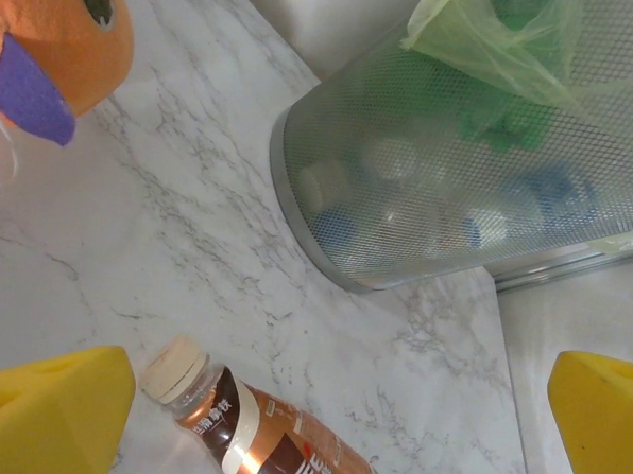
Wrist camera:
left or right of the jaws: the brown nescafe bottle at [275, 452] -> left
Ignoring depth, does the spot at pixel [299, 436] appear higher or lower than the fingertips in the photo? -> lower
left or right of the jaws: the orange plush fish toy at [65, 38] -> left
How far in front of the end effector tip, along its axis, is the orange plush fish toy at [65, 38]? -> 0.107 m
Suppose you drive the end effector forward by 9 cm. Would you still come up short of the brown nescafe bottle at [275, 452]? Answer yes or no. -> no
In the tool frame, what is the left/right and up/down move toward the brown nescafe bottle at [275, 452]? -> left: 0.034 m; down: 0.128 m
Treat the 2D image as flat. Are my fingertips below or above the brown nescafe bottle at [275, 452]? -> above
